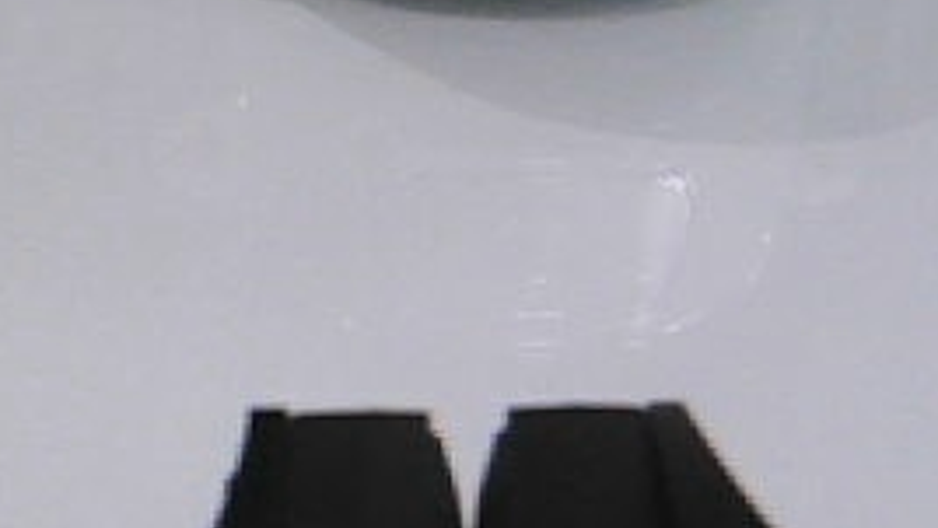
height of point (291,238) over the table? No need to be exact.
Roughly 0 cm.
